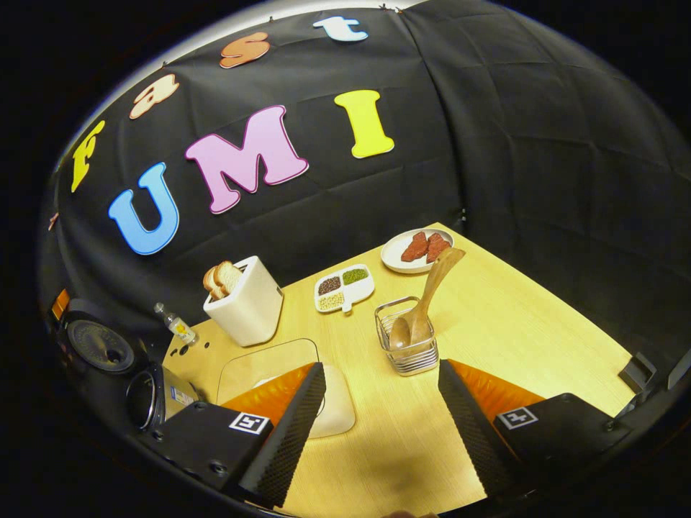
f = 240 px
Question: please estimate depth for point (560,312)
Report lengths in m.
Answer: 0.262 m

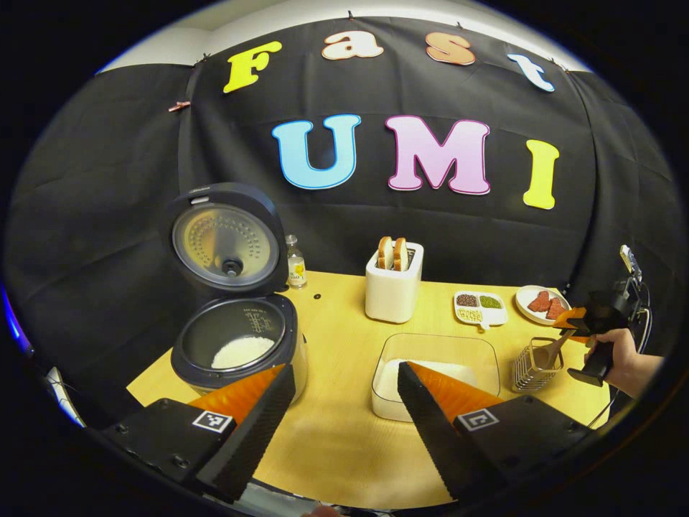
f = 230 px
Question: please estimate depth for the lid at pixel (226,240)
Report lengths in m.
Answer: 0.384 m

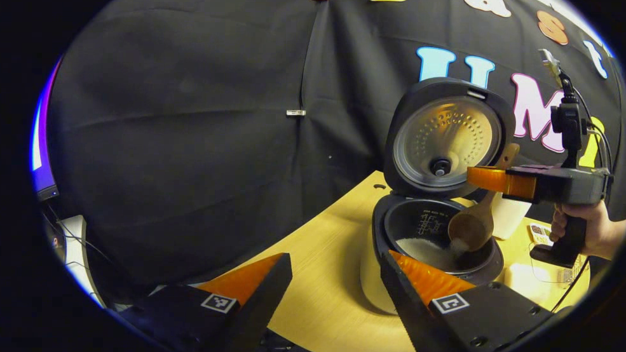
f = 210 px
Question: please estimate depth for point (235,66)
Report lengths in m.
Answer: 0.581 m

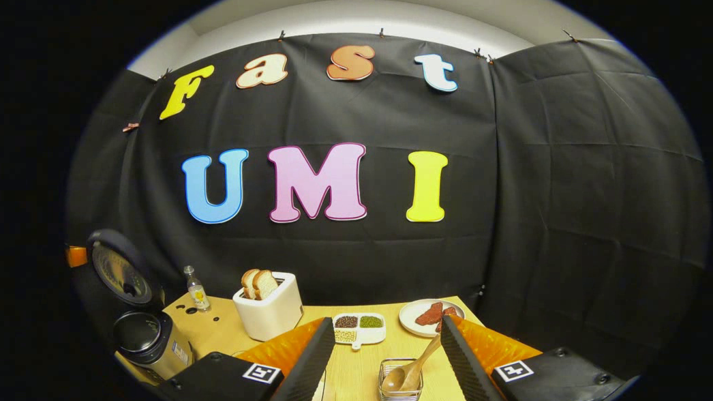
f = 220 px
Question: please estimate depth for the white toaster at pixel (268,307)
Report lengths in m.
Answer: 0.450 m

